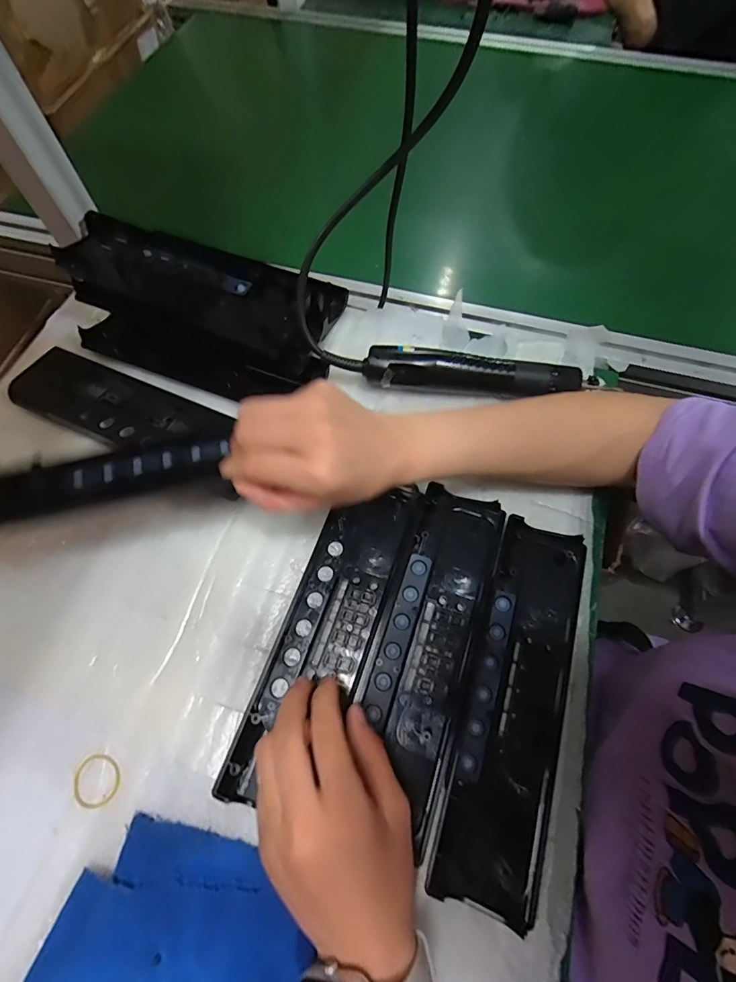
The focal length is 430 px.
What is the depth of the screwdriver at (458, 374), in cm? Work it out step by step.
Opposite edges: (361, 363), (582, 384)
Real size across the line of sight ≈ 20.9 cm
Apparent size = √((582 − 361)² + (384 − 363)²) = 222 px
Distance = focal length × real size ÷ apparent size = 430 × 20.9 ÷ 222 = 40.5 cm
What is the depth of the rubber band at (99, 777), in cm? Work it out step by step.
Opposite edges: (96, 752), (96, 809)
Real size across the line of sight ≈ 3.8 cm
Apparent size = 809 − 752 = 57 px
Distance = focal length × real size ÷ apparent size = 430 × 3.8 ÷ 57 = 28.7 cm
